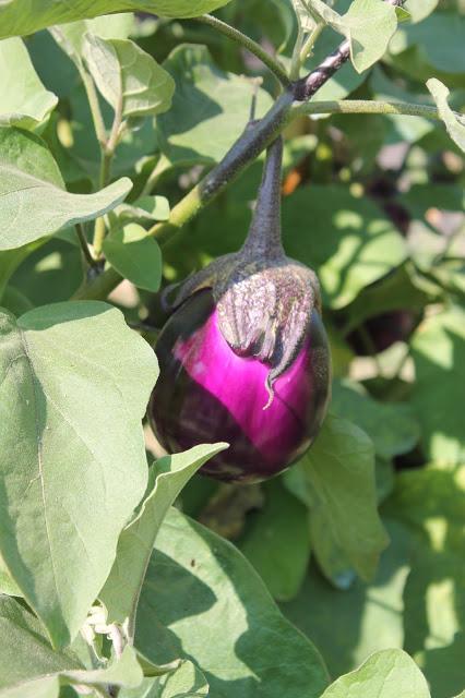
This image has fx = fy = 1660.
how long is the purple eggplant @ 247,352
A rough figure will do.
Judging from the image, the purple eggplant @ 247,352 is about 19 cm long.
Does the width of the purple eggplant @ 247,352 exceed 6 cm?
Yes.
What is the direct line distance between the green leaf @ 147,529 and the purple eggplant @ 247,352? A rough figure will do.
The green leaf @ 147,529 and the purple eggplant @ 247,352 sit about 13 cm from each other.
